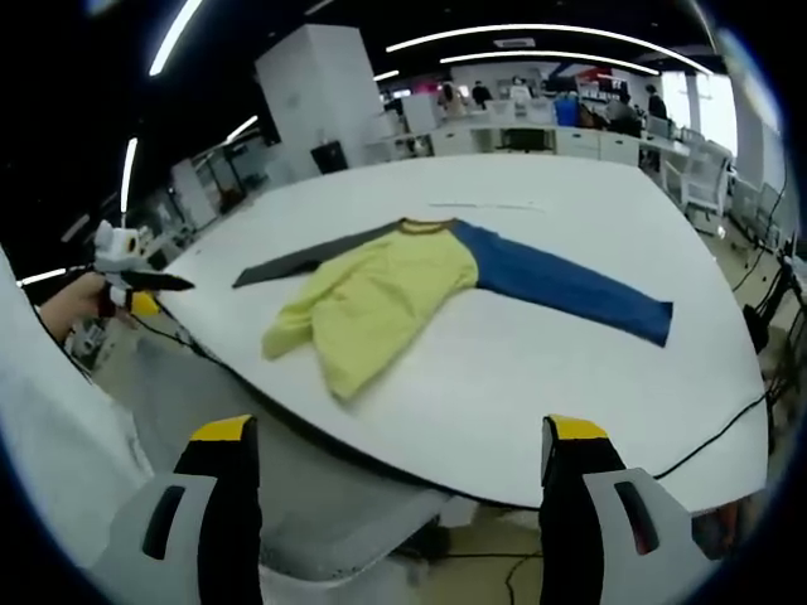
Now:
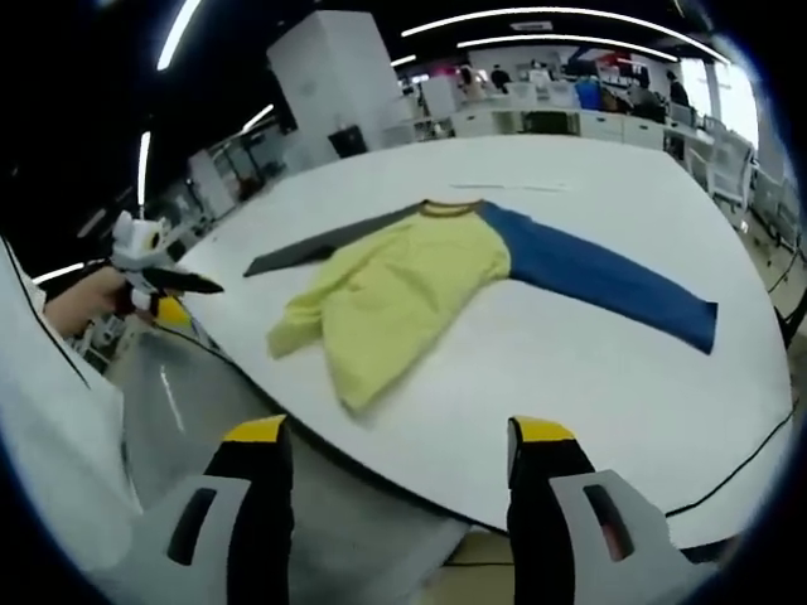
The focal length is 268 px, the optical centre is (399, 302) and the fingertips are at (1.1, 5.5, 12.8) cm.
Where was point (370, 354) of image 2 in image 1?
[355, 354]
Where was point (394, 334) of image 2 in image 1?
[376, 337]
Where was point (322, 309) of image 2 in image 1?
[311, 316]
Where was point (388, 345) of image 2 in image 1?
[372, 346]
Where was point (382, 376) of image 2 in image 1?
[366, 372]
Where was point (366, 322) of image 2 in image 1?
[351, 326]
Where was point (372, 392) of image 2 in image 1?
[357, 386]
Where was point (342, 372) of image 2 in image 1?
[332, 370]
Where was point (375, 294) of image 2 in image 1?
[358, 303]
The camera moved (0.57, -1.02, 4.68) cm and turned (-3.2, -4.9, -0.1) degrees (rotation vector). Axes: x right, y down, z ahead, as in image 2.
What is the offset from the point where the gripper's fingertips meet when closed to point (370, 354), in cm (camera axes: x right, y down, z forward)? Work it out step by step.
Match in image 1: (355, 354)
Lens distortion: small
Corrected for the turn = (355, 354) rotated by (3.2, 4.9, 0.1) degrees = (378, 338)
Disparity in y = 338 − 354 = -16 px
Pixels from centre = 338 − 302 = 36 px
Depth = (focal length × move down − pixels from centre × move ahead) ÷ disparity = (268 × (-1.02) − 36 × 4.68) ÷ (-16) = (-273.36 − 168.48) ÷ (-16) = -441.84 ÷ (-16) = 27.6 cm
Right of the camera = (x − centre x) × depth ÷ focal length = (370 − 399) × 27.6 ÷ 268 = -3.0 cm
Down from the camera = (y − centre y) × depth ÷ focal length = (354 − 302) × 27.6 ÷ 268 = 5.4 cm
Offset = (right, down, depth) − fingertips = (-3.0, 5.4, 27.6) − (1.1, 5.5, 12.8) = (-4.1, -0.1, 14.8) cm
Would the fingertips close on that exact spot? no
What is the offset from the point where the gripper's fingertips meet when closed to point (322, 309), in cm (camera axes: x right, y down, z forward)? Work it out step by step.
Match in image 1: (311, 316)
Lens distortion: too large to triangulate
Estimated depth ≈ 35.2 cm
Right of the camera ≈ -10.4 cm
Down from the camera ≈ 0.9 cm
Offset = (right, down, depth) − fingertips = (-10.4, 0.9, 35.2) − (1.1, 5.5, 12.8) = (-11.5, -4.6, 22.4) cm
Would the fingertips close on that exact spot? no
